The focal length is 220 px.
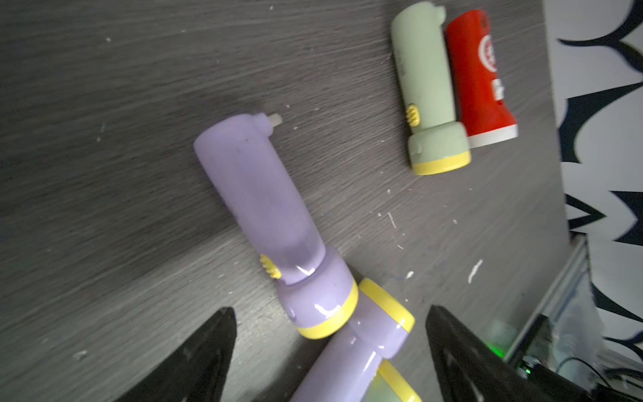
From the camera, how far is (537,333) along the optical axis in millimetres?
339

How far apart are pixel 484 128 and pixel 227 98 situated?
21.8cm

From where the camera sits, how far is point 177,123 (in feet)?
0.406

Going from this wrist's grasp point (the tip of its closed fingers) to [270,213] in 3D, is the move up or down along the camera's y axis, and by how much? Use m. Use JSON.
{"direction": "up", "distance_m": 0.041}

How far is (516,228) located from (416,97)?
271mm

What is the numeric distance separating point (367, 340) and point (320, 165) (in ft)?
0.382

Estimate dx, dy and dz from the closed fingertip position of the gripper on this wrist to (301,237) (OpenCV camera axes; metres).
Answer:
(-0.014, -0.028, 0.027)

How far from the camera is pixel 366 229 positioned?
0.622 ft

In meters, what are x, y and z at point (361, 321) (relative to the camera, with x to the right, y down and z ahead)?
(0.023, 0.081, 0.152)

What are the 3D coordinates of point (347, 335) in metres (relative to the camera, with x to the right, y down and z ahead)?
(0.013, 0.091, 0.153)

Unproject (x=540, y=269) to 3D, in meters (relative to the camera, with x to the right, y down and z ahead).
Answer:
(0.343, 0.116, 0.363)

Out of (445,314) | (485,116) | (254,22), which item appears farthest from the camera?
(485,116)

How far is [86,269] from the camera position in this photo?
10.9 cm

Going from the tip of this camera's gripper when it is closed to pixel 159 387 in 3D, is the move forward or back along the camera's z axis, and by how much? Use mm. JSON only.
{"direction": "back", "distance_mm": 36}

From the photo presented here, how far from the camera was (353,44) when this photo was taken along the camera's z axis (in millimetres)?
176

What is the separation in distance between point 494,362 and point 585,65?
0.553m

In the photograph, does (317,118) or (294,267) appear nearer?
(294,267)

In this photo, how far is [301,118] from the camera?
0.158 m

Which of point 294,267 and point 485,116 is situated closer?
point 294,267

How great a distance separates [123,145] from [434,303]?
0.925ft

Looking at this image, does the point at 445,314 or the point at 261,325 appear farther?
the point at 261,325

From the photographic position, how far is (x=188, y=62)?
0.125 m

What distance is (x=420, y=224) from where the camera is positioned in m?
0.222

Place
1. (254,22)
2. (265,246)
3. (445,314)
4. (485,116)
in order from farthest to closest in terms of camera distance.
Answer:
(485,116)
(254,22)
(265,246)
(445,314)

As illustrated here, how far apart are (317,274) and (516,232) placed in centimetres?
33.9

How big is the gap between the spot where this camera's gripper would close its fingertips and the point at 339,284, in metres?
0.032

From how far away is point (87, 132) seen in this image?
0.350ft
